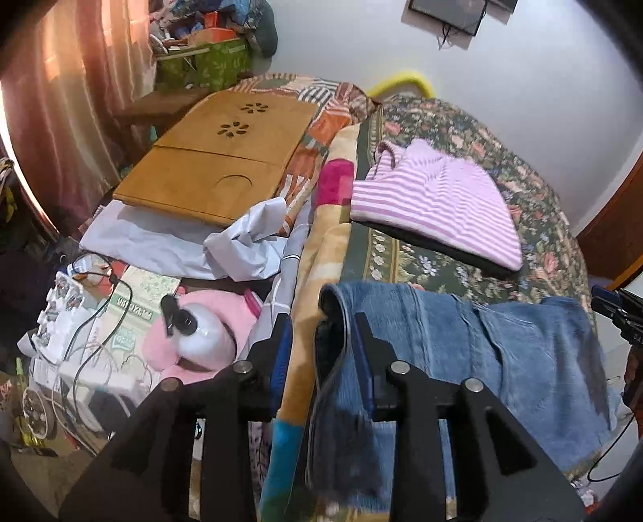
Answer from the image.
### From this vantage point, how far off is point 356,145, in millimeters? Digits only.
545

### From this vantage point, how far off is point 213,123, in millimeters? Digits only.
511

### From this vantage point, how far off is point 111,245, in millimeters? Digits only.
387

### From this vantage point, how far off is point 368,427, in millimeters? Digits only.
113

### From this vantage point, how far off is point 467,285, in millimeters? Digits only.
278

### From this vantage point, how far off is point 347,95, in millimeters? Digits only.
807

